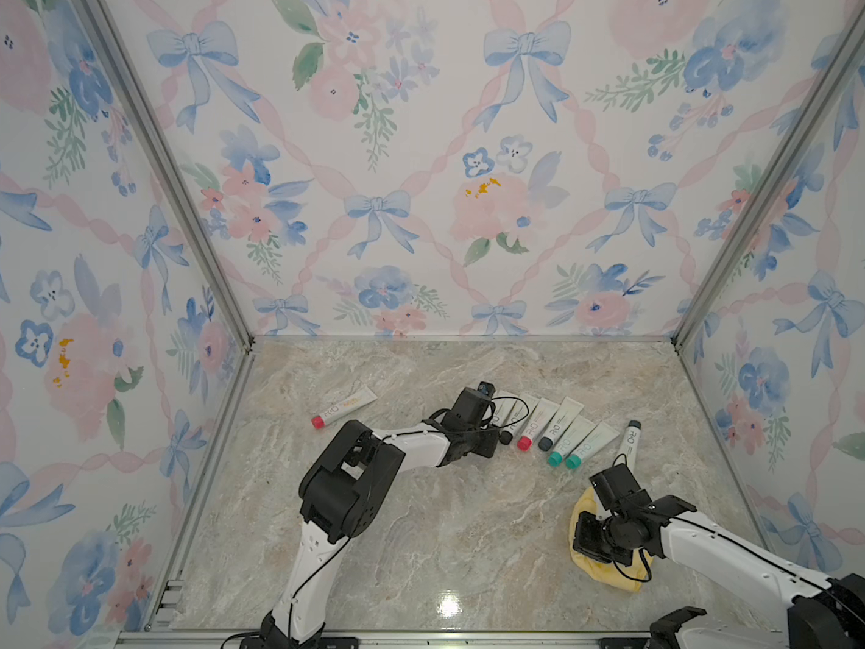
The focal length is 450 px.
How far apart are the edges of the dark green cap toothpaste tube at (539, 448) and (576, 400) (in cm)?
17.1
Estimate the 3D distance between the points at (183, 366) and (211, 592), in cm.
46.6
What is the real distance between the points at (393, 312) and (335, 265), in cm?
19.5
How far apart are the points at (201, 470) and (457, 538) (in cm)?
60.3
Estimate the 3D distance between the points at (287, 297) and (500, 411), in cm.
61.2
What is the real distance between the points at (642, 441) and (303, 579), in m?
0.77
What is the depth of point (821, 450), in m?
0.81
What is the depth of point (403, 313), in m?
1.21
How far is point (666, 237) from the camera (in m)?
1.03
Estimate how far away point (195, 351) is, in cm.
103.4
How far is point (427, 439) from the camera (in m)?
0.72
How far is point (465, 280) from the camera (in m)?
1.13
